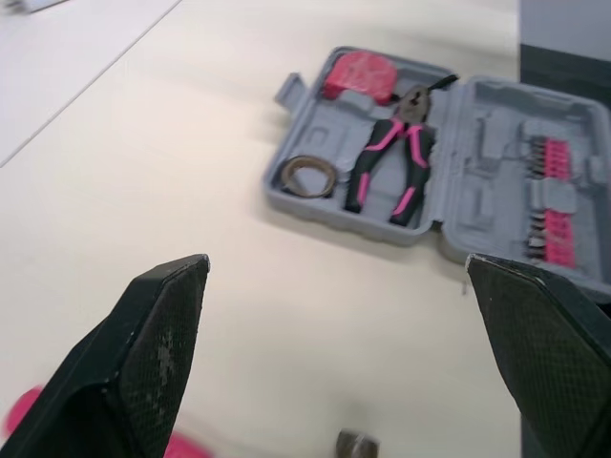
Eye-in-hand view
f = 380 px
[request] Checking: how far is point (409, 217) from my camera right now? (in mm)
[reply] 257 mm
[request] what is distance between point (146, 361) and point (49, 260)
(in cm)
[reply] 24.2 cm
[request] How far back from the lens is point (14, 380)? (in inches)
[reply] 8.3 in
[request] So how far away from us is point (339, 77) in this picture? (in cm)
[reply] 32.8 cm
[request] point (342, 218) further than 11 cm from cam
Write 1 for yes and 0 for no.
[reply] 1
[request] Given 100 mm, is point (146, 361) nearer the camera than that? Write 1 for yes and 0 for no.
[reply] 1
